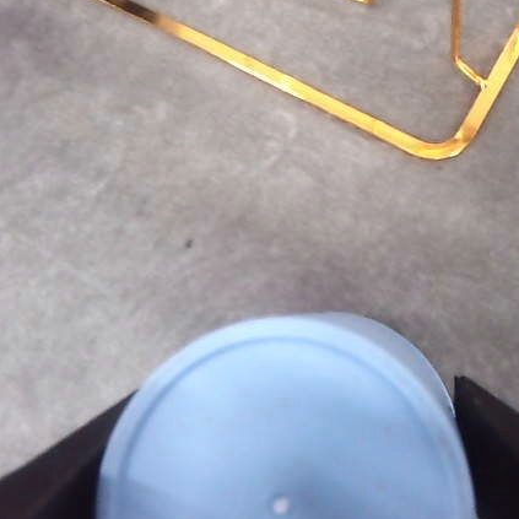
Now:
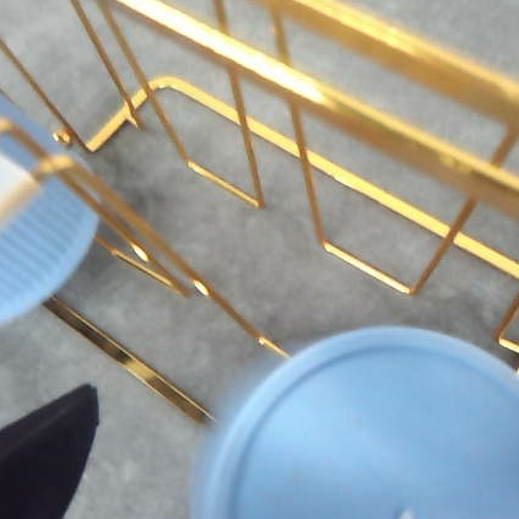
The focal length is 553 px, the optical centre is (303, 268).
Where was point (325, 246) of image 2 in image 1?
out of view
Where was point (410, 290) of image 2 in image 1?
out of view
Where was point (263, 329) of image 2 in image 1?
out of view
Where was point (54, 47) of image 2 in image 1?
out of view
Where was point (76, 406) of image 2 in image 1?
on the gripper
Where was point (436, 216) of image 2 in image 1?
out of view
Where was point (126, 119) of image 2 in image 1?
out of view
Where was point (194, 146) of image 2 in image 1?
out of view
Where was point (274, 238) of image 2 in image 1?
out of view
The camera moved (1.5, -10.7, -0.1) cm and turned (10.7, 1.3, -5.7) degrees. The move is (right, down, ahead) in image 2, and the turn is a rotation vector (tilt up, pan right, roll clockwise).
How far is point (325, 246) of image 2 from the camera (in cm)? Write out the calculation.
Match in image 1: out of view, so can't triangulate
Depth by eye ≈ 25.0 cm
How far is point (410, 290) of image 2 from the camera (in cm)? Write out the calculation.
Match in image 1: out of view, so can't triangulate
Depth by eye ≈ 24.0 cm
